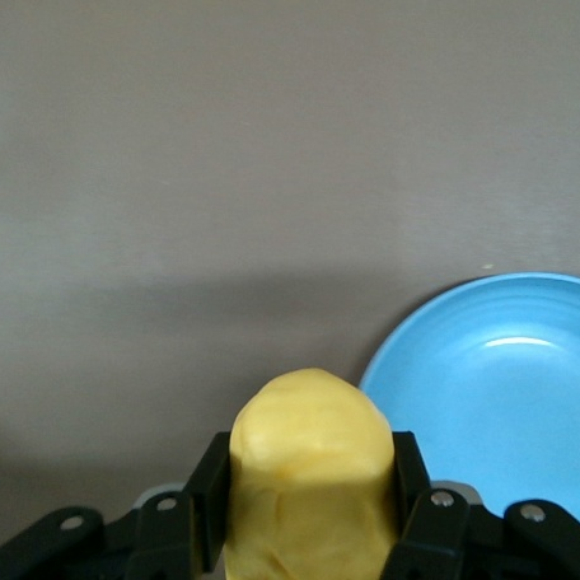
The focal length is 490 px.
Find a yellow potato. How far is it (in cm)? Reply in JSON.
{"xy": [312, 510], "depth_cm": 12.6}
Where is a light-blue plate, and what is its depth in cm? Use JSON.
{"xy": [541, 386], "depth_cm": 27.9}
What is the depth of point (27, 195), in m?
0.324
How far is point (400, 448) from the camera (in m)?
0.143
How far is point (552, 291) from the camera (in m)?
0.272
